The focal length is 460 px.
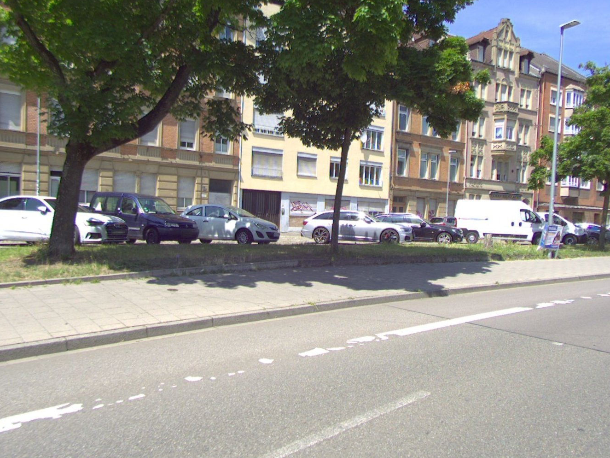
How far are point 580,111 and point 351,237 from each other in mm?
11171

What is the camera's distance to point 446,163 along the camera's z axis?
41256 mm

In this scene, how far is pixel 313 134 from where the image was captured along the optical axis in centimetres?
1432

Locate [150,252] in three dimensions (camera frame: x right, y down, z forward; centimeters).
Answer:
(-371, 55, 1076)

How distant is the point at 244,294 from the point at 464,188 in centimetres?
3853

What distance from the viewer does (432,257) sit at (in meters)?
14.6

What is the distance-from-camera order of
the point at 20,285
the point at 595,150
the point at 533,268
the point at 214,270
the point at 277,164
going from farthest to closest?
the point at 277,164 > the point at 595,150 > the point at 533,268 > the point at 214,270 > the point at 20,285

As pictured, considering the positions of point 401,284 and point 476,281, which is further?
point 476,281

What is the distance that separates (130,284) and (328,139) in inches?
312

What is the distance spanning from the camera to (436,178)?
1596 inches

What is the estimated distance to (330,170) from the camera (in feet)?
124

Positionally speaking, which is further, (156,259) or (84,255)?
(156,259)

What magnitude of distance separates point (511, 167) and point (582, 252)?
28578 mm

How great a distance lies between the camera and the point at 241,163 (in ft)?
96.6

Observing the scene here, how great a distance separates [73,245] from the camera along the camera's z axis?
9.54 meters

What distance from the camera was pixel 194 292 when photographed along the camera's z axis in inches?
307

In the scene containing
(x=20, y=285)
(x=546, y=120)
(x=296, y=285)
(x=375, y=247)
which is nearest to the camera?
(x=20, y=285)

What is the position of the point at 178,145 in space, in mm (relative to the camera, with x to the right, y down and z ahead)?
(-7596, -4784, 26899)

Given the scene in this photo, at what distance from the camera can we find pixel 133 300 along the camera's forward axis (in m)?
6.90

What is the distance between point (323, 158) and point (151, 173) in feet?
41.2

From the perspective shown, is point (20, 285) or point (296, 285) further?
point (296, 285)

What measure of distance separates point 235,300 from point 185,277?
1.96m

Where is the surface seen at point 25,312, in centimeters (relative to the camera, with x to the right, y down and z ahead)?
(-375, 108, 588)
